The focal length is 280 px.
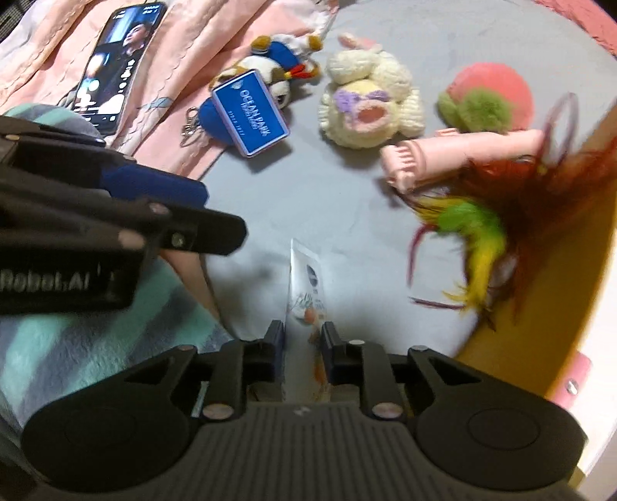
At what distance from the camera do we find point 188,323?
155 mm

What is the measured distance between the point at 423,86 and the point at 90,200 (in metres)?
0.310

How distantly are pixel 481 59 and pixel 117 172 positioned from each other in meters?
0.410

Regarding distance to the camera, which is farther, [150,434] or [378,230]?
[378,230]

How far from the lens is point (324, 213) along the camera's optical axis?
0.219 meters

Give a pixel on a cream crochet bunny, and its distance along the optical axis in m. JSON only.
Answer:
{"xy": [370, 107], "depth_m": 0.166}

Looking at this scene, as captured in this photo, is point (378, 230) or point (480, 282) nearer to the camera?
point (480, 282)

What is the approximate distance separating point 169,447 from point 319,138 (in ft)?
0.818

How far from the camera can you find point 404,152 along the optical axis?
17.9cm

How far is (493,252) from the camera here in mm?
168

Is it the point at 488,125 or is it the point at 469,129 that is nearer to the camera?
the point at 488,125

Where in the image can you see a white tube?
(304,278)

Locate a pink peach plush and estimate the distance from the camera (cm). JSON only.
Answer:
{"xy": [489, 92], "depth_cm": 16.2}

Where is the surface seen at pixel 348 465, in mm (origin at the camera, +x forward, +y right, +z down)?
(41, 8, 36)

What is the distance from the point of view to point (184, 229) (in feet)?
0.328

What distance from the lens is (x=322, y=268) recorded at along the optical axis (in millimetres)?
207

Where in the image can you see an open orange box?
(577,307)

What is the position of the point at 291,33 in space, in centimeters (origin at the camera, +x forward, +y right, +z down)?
(26.0, -1.3, -26.3)

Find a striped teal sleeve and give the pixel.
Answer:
[96, 339]

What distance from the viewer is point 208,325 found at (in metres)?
0.165

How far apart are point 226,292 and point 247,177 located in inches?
3.92

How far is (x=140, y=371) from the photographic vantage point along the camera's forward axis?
68mm

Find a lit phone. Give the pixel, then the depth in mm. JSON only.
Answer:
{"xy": [115, 65], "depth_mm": 195}
